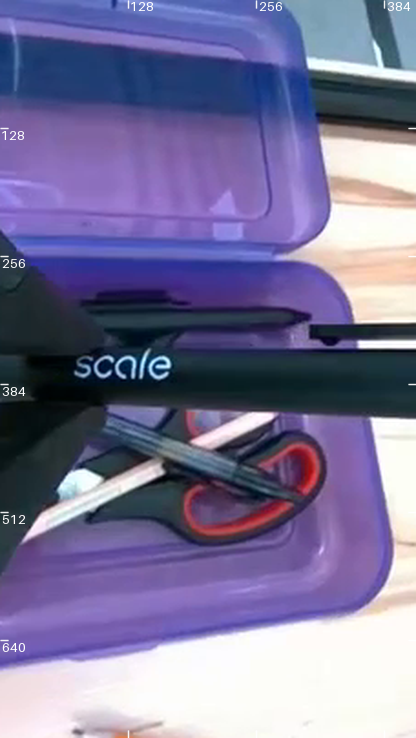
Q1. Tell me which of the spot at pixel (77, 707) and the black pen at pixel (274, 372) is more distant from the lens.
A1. That's the spot at pixel (77, 707).

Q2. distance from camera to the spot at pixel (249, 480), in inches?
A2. About 9.5 in from the camera.

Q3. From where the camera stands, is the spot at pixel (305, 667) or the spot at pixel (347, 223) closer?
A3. Closer: the spot at pixel (305, 667)

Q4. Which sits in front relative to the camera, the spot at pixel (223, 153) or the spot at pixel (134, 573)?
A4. The spot at pixel (134, 573) is closer.

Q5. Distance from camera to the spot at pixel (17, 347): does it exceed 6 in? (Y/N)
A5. N

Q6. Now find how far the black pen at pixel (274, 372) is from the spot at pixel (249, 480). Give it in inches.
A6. 6.4 in or so.

